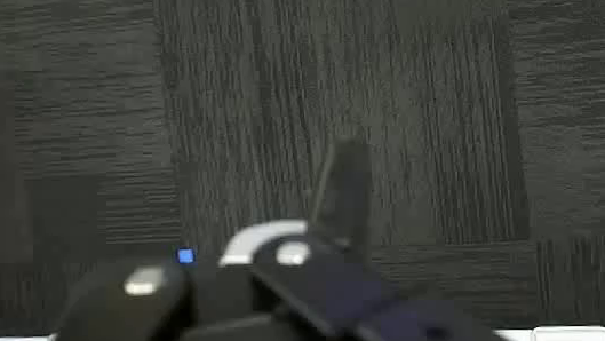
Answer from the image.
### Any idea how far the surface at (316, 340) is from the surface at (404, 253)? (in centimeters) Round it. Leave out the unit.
112

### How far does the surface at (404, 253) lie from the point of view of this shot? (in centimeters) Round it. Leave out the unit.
121

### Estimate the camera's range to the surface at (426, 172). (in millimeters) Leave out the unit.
1177

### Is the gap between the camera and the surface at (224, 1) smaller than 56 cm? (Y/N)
N

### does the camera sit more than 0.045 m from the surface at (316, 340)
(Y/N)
Y

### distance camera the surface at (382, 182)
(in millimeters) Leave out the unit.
1203

